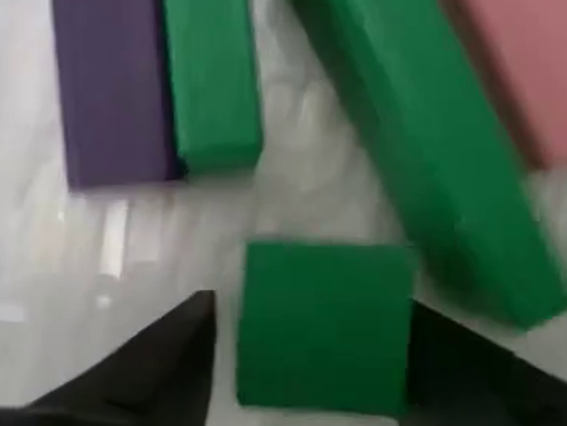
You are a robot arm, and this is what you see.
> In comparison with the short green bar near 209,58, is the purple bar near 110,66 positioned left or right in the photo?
Left.
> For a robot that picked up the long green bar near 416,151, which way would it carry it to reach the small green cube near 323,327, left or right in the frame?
Left.
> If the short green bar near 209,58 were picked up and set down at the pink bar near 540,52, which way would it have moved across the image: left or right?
Right.
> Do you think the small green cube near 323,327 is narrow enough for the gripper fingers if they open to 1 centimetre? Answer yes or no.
No.
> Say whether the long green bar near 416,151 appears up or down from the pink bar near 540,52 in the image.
Down.
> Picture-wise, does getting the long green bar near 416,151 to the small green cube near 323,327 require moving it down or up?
Down.
